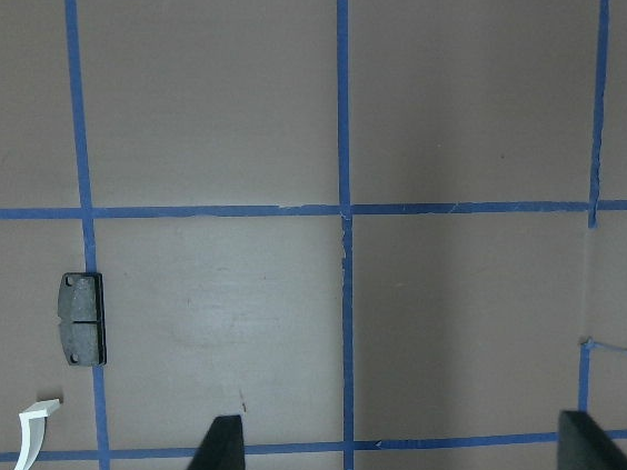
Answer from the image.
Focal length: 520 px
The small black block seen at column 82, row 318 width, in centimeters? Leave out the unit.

4.2

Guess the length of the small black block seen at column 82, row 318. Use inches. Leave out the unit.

3.5

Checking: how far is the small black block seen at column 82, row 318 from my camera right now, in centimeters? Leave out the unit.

48.1

